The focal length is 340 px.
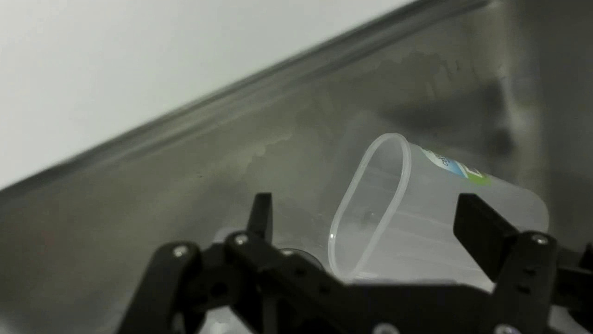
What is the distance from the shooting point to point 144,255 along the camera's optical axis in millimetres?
427

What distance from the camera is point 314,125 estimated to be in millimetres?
390

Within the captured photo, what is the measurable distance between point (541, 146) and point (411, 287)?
1.270ft

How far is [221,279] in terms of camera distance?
113 mm

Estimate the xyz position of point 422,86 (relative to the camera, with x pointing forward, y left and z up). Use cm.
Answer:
(38.6, -14.0, 9.4)

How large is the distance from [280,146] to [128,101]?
198 mm

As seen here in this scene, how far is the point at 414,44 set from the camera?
14.45 inches

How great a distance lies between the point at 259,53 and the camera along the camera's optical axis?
0.22m

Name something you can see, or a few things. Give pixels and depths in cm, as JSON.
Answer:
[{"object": "container", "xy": [431, 208], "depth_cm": 33.5}]

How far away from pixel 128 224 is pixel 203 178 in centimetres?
10.9

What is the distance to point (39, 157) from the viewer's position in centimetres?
22.4

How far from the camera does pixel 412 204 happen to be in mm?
328

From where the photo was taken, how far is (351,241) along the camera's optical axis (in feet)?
1.46

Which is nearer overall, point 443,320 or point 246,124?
point 443,320

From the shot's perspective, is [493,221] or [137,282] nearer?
[493,221]

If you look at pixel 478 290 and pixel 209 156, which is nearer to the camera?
pixel 478 290

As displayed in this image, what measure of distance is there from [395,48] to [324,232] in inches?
9.35

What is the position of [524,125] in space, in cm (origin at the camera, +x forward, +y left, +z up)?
(39.1, -26.0, 4.9)
